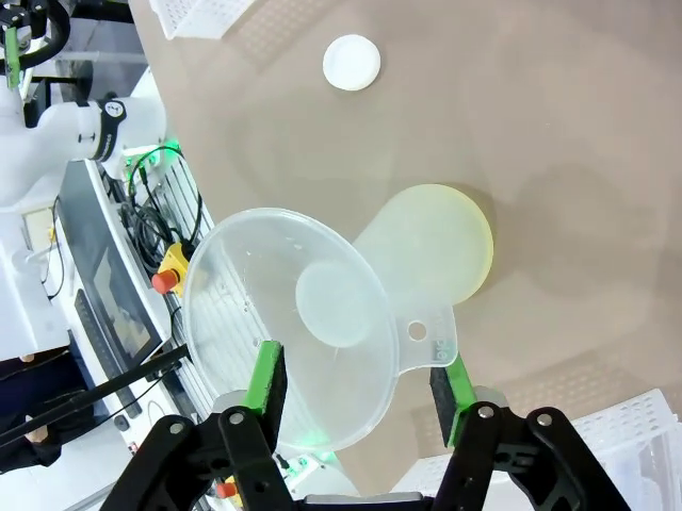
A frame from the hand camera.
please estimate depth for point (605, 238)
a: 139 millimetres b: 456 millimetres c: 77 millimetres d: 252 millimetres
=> d
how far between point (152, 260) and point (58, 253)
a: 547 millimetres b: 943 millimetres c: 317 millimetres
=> a
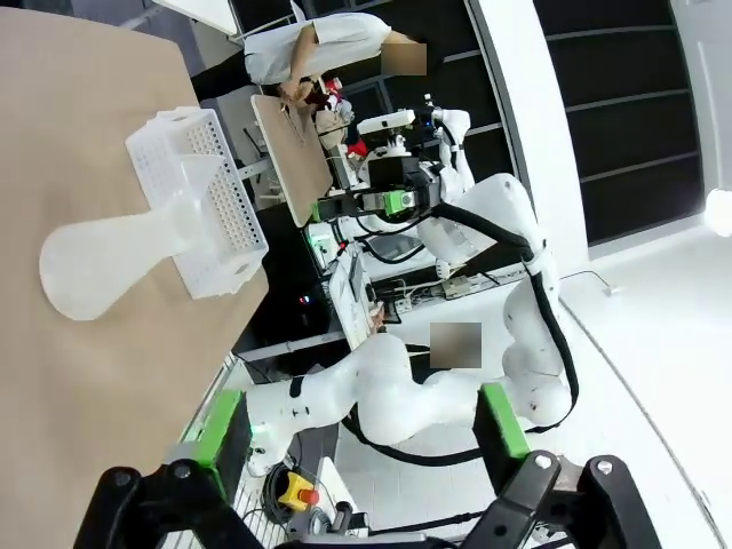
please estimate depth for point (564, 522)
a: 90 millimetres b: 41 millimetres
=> a
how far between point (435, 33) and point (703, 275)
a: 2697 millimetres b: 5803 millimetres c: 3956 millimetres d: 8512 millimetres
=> c
